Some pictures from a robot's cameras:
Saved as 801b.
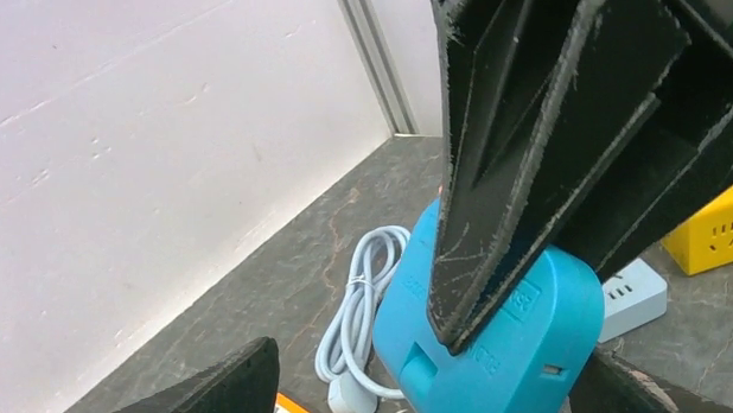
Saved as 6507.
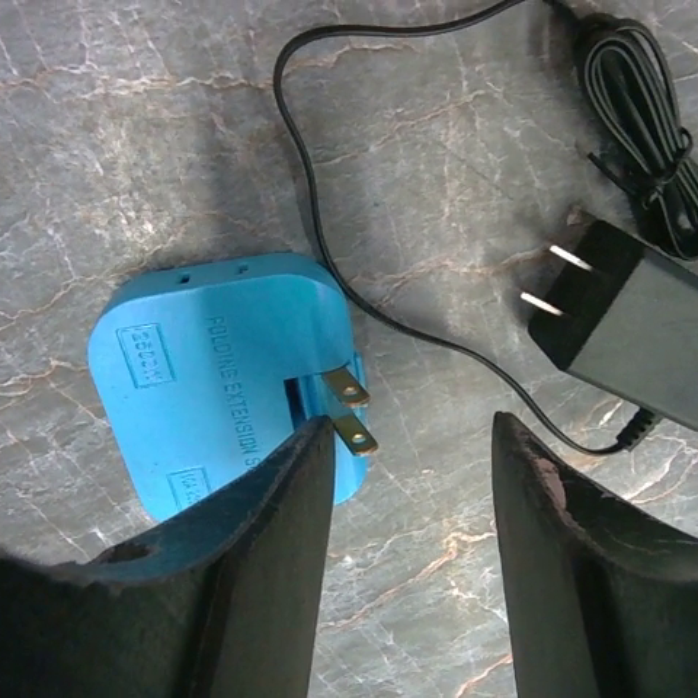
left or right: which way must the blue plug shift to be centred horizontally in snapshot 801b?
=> left
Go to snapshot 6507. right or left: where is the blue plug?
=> left
